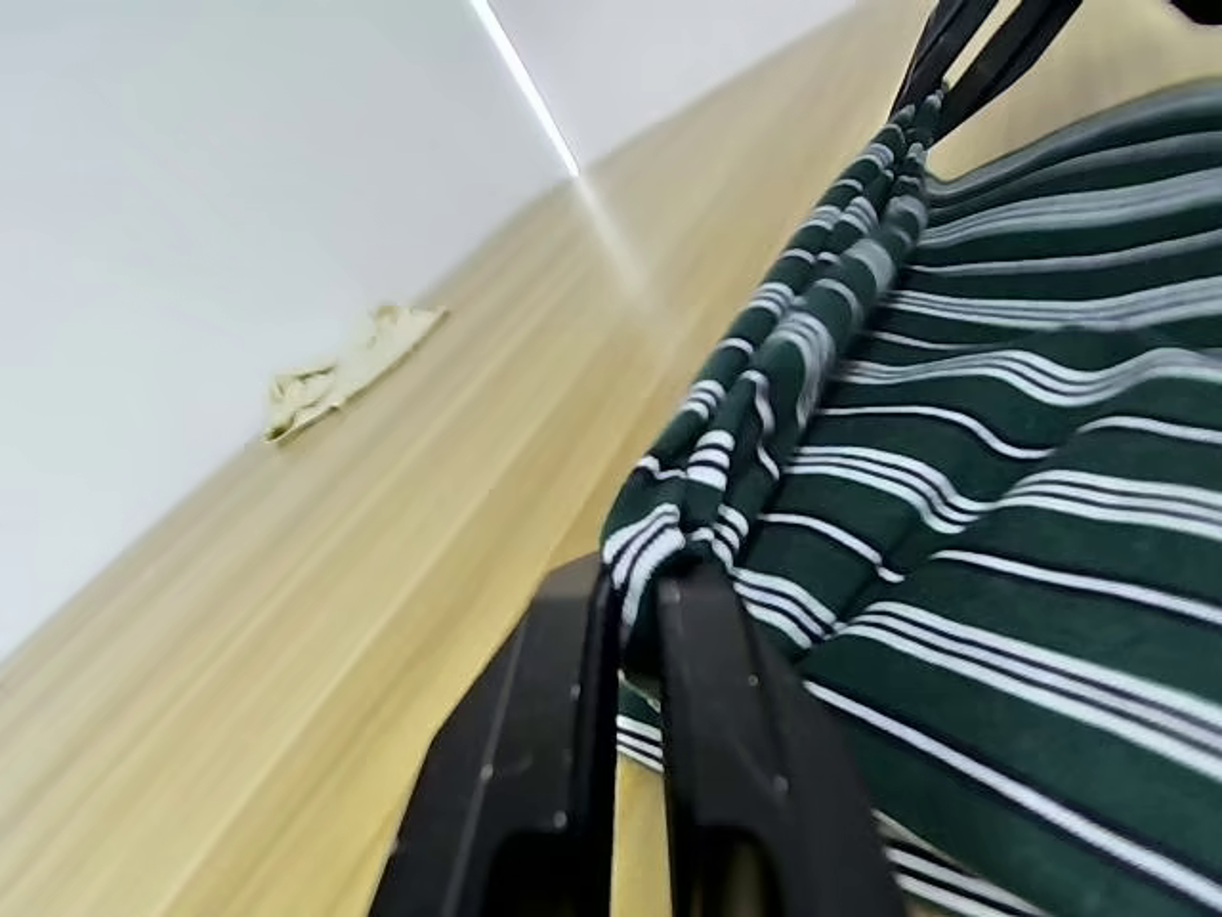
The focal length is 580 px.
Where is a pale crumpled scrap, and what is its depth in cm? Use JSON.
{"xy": [354, 363], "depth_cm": 63.9}
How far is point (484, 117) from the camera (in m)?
0.829
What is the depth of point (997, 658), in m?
0.096
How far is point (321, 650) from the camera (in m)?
0.254
